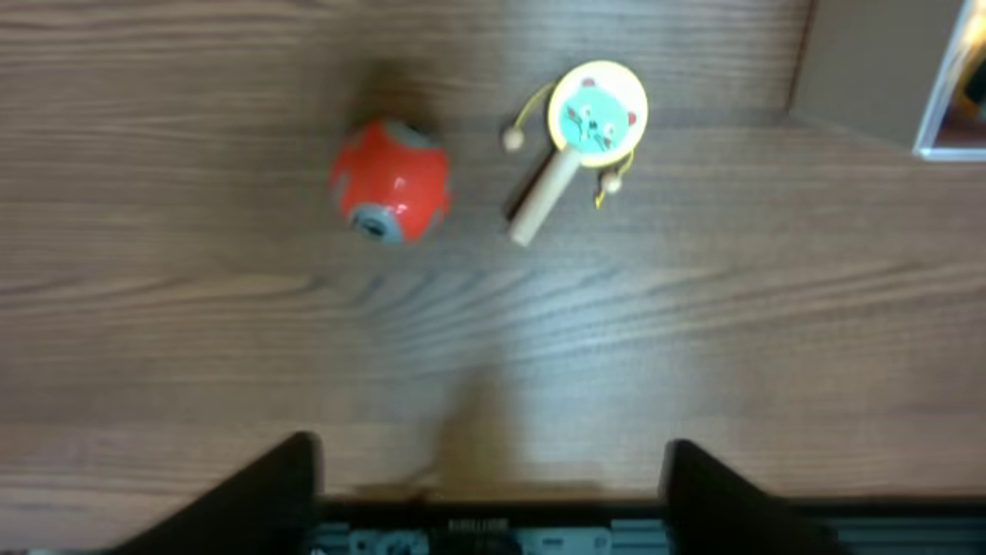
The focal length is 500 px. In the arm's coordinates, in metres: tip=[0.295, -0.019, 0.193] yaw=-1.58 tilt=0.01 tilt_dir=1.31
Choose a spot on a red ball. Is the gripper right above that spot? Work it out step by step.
Red ball: at (389, 178)
Spot straight below the gripper: (500, 180)
Error right in the picture ≈ -0.049 m
Error up in the picture ≈ 0.015 m
Picture right, in the arm's axes = (cos(yaw), sin(yaw)) = (cos(-1.58), sin(-1.58)) = (-0.009, -1.000)
Picture up, in the arm's axes = (-sin(yaw), cos(yaw)) = (1.000, -0.009)
Move = error right · picture right + error up · picture up = -0.049 · (-0.009, -1.000) + 0.015 · (1.000, -0.009) = (0.015, 0.049) m
New position = tip + move = (0.295, -0.019) + (0.015, 0.049) = (0.310, 0.030) m
Length of the move = √(0.015² + 0.049²) = 0.051 m
Lined up (within 0.02 m)? 0.051 ≥ 0.02, so no
